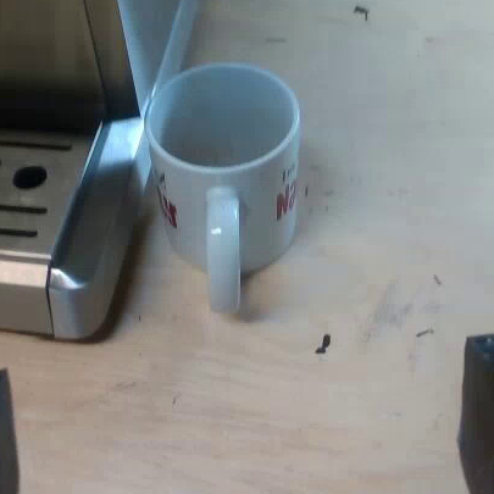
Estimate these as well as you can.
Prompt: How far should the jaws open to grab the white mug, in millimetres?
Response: about 77 mm

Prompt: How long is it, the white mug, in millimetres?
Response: about 137 mm

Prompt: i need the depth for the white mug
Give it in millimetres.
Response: about 432 mm

